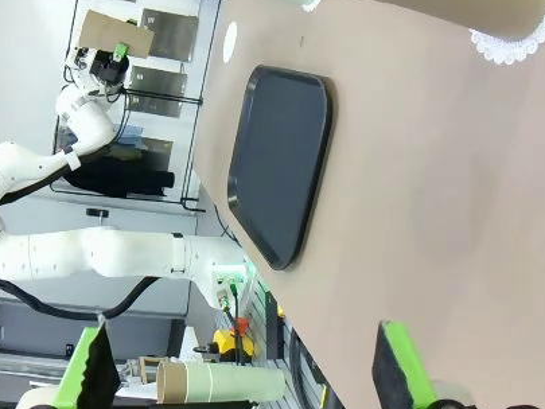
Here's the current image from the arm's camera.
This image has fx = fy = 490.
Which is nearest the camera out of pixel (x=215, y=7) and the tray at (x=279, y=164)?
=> the tray at (x=279, y=164)
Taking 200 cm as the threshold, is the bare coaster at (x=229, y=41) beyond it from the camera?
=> nope
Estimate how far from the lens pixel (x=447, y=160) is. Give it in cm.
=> approximately 38.5 cm
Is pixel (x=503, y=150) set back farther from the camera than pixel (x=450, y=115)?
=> nope
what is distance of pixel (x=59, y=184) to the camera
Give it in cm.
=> approximately 424.4 cm
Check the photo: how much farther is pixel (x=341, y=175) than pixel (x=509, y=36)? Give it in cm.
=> approximately 23.9 cm
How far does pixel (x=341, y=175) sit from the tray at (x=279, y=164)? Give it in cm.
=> approximately 18.3 cm
